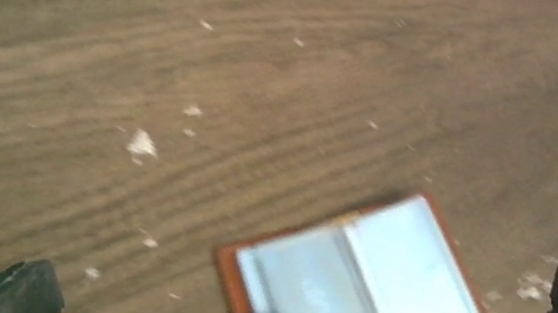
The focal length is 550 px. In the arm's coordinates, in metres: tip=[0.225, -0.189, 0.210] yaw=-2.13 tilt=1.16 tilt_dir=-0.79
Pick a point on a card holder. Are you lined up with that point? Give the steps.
Card holder: at (355, 306)
Spot straight below the gripper: below the image
Offset right in the image: about 0.129 m
Offset up in the image: about 0.065 m
Image right, in the arm's axes = (cos(yaw), sin(yaw)) = (cos(-2.13), sin(-2.13)) = (-0.531, -0.848)
Image up, in the arm's axes = (-sin(yaw), cos(yaw)) = (0.848, -0.531)
Move = offset right * image right + offset up * image up = 0.129 * (-0.531, -0.848) + 0.065 * (0.848, -0.531) = (-0.013, -0.144) m
New position = tip + move = (0.225, -0.189) + (-0.013, -0.144) = (0.212, -0.333) m
Length of the move = sqrt((-0.013)^2 + (-0.144)^2) = 0.145 m
Lined up (within 0.02 m)? 0.145 >= 0.02, so no
